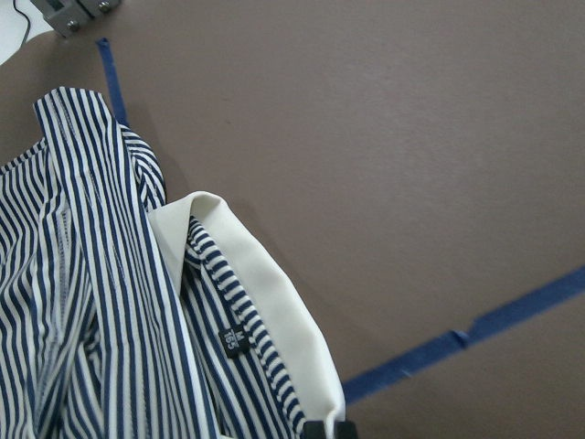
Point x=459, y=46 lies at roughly 25 cm from the camera.
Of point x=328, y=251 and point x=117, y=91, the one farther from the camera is point x=117, y=91.
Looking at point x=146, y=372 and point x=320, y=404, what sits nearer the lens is point x=320, y=404.
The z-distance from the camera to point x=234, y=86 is 30 cm.
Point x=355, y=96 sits 26 cm from the camera.
